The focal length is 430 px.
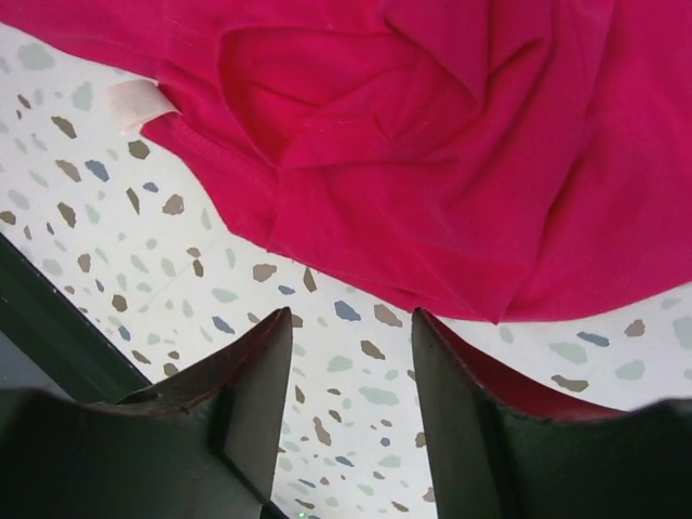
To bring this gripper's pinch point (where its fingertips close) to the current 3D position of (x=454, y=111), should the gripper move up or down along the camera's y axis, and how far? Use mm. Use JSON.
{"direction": "up", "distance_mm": 74}

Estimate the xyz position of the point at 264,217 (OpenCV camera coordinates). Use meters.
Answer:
(-0.051, -0.027, 0.241)

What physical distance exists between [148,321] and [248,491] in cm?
28.9

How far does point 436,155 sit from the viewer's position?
17.1 cm

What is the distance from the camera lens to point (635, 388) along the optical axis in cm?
23.1

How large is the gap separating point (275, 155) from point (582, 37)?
131mm

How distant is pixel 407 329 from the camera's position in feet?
0.859

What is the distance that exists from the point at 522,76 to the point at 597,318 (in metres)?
0.138

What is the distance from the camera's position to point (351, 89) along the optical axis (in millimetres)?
181

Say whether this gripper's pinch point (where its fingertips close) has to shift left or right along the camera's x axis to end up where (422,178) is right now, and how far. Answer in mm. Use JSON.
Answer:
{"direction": "right", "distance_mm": 31}

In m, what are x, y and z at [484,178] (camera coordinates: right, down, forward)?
(0.053, -0.036, 0.174)

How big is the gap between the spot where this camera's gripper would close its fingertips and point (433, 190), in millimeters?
72

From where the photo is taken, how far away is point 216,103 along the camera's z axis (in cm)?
20.6

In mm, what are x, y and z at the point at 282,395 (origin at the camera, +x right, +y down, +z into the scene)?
(-21, 38, 126)

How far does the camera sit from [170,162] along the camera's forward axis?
25.9 centimetres

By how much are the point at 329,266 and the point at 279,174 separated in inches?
2.22

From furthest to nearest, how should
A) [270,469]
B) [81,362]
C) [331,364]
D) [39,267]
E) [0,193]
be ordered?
1. [81,362]
2. [39,267]
3. [0,193]
4. [331,364]
5. [270,469]

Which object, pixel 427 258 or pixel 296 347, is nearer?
pixel 427 258

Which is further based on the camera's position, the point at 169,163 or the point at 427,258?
the point at 169,163

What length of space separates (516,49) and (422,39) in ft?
0.107

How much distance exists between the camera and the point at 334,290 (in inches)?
10.44

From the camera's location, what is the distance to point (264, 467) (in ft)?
0.342

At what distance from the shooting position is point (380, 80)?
0.559 feet

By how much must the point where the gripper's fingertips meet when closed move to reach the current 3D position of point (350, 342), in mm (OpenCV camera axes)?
(-1, 32, 132)

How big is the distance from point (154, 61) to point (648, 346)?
0.297 m

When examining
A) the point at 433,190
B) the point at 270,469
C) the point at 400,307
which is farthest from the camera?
the point at 400,307
